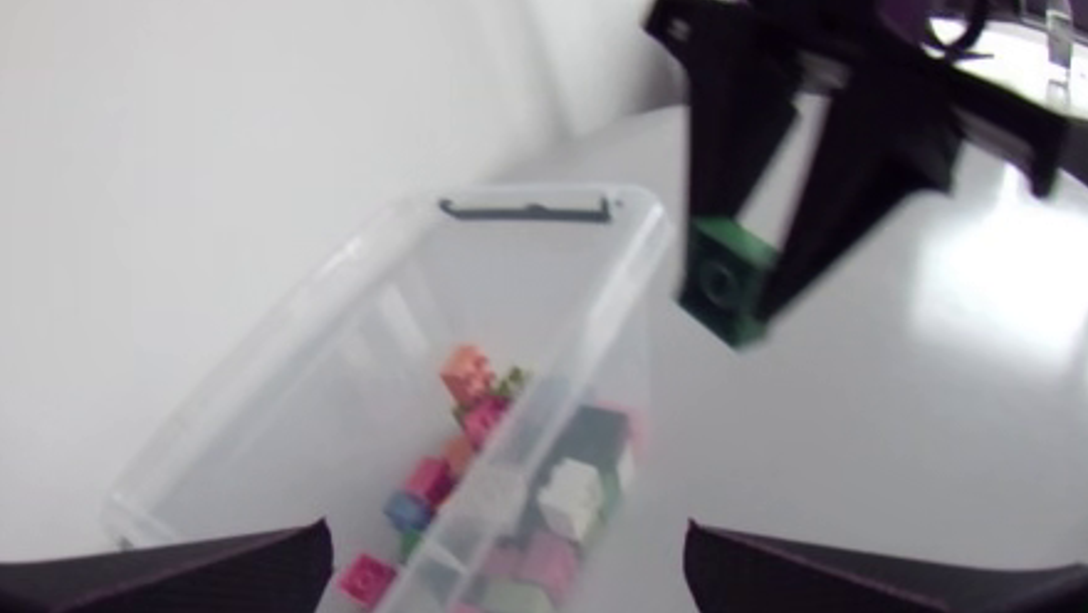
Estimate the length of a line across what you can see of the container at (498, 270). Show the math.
Physical size ≈ 22.7 cm
Edges: (285, 299), (579, 568)
Apparent size = √((579 - 285)² + (568 - 299)²) = 398 px
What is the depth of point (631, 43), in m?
1.024
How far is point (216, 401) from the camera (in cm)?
26.4
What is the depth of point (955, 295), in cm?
37.8
